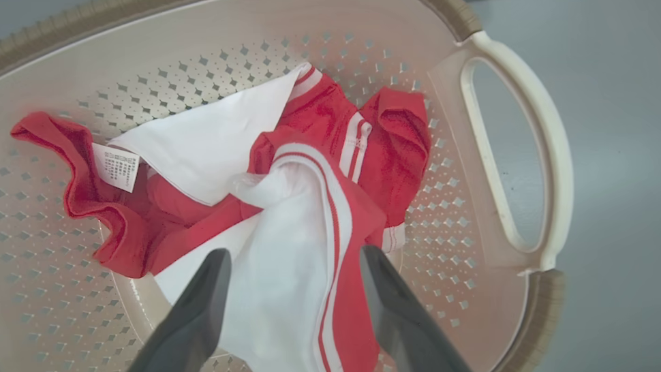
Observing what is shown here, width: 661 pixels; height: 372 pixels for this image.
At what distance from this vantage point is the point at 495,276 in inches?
6.61

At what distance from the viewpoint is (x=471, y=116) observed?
0.162 meters

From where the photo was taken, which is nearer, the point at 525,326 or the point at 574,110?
the point at 525,326

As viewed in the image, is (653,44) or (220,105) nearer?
(220,105)

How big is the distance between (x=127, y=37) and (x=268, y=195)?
10.0 cm

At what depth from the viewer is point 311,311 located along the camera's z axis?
0.431 ft

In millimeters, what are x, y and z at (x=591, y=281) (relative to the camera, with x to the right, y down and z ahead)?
(230, 84, 310)

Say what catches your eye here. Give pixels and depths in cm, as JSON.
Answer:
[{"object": "basket", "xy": [67, 26], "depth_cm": 12.6}, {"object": "clothes", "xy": [279, 286], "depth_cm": 13.0}]

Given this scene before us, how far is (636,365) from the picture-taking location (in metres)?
0.309

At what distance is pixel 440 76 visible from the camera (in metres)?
0.169

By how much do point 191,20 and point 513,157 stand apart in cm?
27.8

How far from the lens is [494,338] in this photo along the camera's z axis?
0.514 feet

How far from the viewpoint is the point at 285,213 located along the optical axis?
12.8 cm

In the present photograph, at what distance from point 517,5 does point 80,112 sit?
369 mm

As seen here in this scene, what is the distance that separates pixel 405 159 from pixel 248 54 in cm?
10.8

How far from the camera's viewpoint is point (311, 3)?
0.534 feet

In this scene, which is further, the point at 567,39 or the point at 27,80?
the point at 567,39

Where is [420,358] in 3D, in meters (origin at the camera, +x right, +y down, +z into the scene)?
(0.018, 0.034, 0.066)
